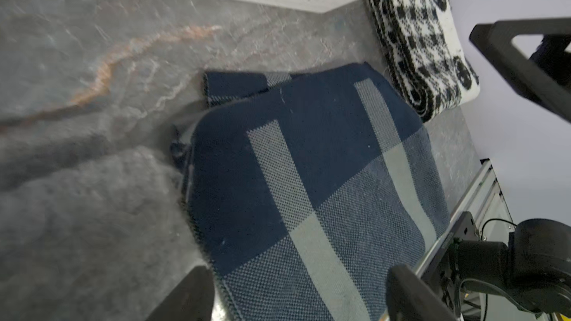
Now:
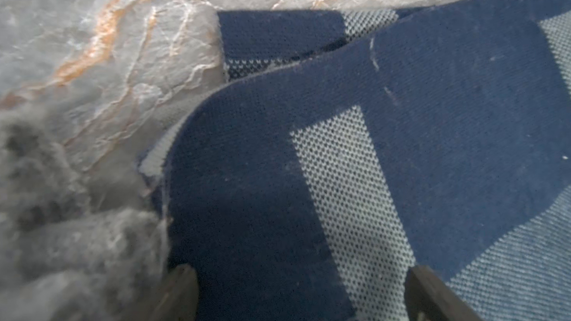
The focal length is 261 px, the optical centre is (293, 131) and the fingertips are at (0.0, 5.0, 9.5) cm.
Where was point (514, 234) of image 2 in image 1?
[349, 182]
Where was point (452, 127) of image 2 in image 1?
[319, 131]
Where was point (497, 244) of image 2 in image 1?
[342, 186]
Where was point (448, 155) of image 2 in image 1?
[318, 144]
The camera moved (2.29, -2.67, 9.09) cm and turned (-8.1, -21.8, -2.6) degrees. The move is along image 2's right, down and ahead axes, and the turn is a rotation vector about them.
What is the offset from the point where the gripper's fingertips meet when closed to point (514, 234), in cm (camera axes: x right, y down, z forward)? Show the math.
In image 1: (349, 182)
Lens distortion: small
Without the rotation = (349, 182) rotated by (8.1, 21.8, 2.6) degrees = (464, 155)
Disparity in y = 155 - 234 = -79 px
Pixels from centre = 155 - 131 = 24 px
Depth = (focal length * move down - pixels from centre * move ahead) / disparity = (261 * (-2.67) - 24 * 9.09) / (-79) = (-696.87 - 218.16) / (-79) = -915.03 / (-79) = 11.6 cm
Right of the camera ≈ 9.8 cm
Down from the camera ≈ 4.3 cm
From the fingertips = (right, down, depth) - fingertips = (9.8, 4.3, 11.6) - (0.0, 5.0, 9.5) = (9.8, -0.7, 2.1) cm
Between the fingers? no
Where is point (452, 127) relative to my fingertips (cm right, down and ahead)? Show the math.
In image 1: (319, 131)
Lens distortion: small
Without the rotation = (319, 131) rotated by (8.1, 21.8, 2.6) degrees = (431, 95)
Disparity in y = 95 - 127 = -32 px
Pixels from centre = 95 - 131 = -36 px
Depth = (focal length * move down - pixels from centre * move ahead) / disparity = (261 * (-2.67) - (-36) * 9.09) / (-32) = (-696.87 - (-327.24)) / (-32) = -369.63 / (-32) = 11.6 cm
Right of the camera = (x - centre x) * depth / focal length = (452 - 293) * 11.6 / 261 = 7.1 cm
Down from the camera = (y - centre y) * depth / focal length = (127 - 131) * 11.6 / 261 = -0.2 cm
From the fingertips = (right, down, depth) - fingertips = (7.1, -0.2, 11.6) - (0.0, 5.0, 9.5) = (7.1, -5.2, 2.1) cm
Between the fingers? no
